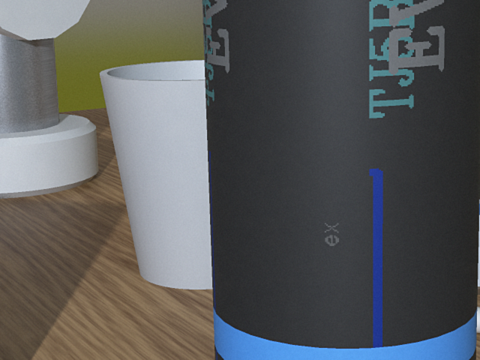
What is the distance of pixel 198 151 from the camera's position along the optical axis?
386 millimetres

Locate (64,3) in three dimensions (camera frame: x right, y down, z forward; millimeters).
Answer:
(-102, -103, 583)

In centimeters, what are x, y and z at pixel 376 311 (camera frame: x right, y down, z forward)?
(2.4, 2.3, 17.7)

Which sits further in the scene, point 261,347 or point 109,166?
point 109,166

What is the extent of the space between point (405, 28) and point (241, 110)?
0.105 feet

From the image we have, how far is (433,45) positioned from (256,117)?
3.3cm

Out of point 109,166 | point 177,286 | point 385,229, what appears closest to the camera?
point 385,229

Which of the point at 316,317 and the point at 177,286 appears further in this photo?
the point at 177,286

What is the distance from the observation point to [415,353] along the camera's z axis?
181 millimetres

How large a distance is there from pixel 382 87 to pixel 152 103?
0.222m

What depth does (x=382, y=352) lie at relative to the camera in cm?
17.9

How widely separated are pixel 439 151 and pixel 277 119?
2.9cm

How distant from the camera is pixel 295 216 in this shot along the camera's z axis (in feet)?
0.575

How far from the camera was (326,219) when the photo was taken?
0.570 feet

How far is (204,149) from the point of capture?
386 mm

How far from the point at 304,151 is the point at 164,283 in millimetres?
247

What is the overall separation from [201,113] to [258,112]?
0.207 metres

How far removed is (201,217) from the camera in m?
0.396

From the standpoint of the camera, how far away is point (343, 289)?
0.577 ft

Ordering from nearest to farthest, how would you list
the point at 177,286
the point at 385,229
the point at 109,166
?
1. the point at 385,229
2. the point at 177,286
3. the point at 109,166

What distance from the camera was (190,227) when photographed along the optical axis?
1.304ft

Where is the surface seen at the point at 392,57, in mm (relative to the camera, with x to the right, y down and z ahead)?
(26, -21, 168)
